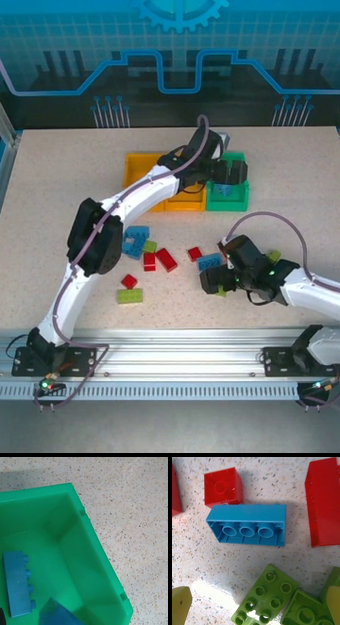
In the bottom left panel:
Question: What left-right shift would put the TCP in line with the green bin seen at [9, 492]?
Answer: 7.0 cm left

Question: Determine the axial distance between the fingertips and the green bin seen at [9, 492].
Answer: 9.0 cm

